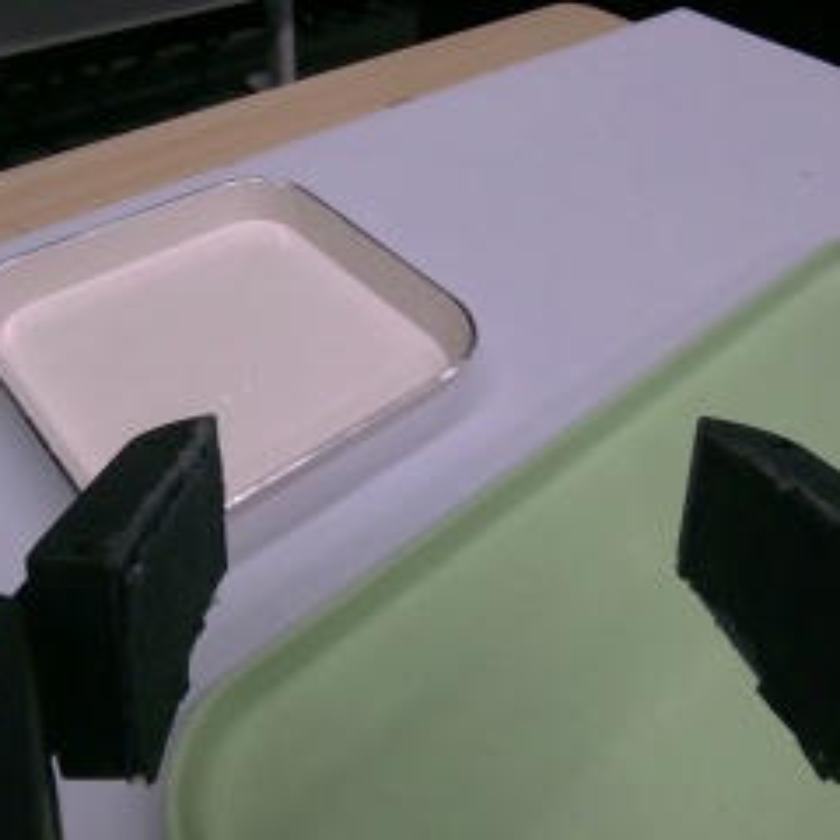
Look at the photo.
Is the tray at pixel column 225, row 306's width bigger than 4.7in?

Yes.

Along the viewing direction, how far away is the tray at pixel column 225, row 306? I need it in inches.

Close to 12.3in.

